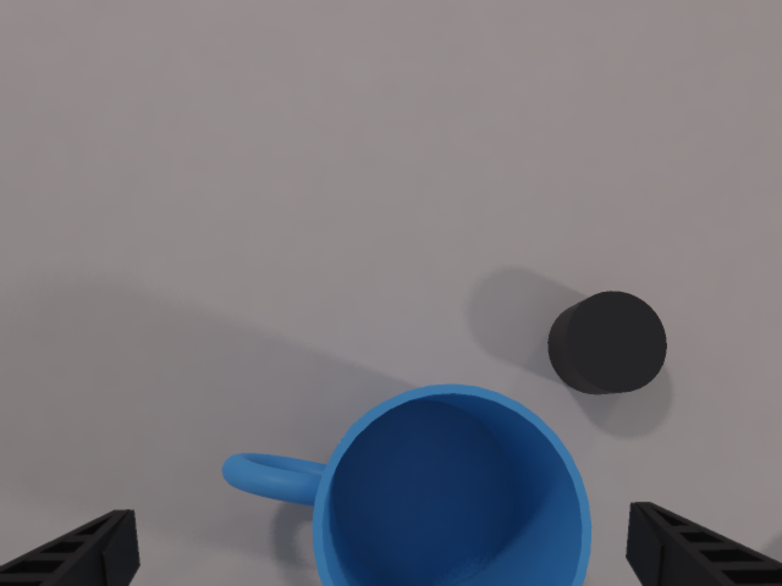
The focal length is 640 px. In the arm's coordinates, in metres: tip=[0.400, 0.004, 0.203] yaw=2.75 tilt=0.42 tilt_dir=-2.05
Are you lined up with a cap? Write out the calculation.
Cap: at (607, 344)
Going straight down, the gripper lands at: (369, 470)
Gap right in the image ≈ 0.102 m
Gap up in the image ≈ 0.053 m
Image right, in the arm's axes = (cos(yaw), sin(yaw)) = (cos(2.75), sin(2.75)) = (-0.924, 0.382)
Image up, in the arm's axes = (-sin(yaw), cos(yaw)) = (-0.382, -0.924)
Move = gap right × image right + gap up × image up = 0.102 × (-0.924, 0.382) + 0.053 × (-0.382, -0.924) = (-0.114, -0.010) m
Goal = tip + move = (0.400, 0.004) + (-0.114, -0.010) = (0.286, -0.006) m
Length of the move = √((-0.114)² + (-0.010)²) = 0.114 m
Lined up (within 0.02 m)? 0.114 ≥ 0.02, so no
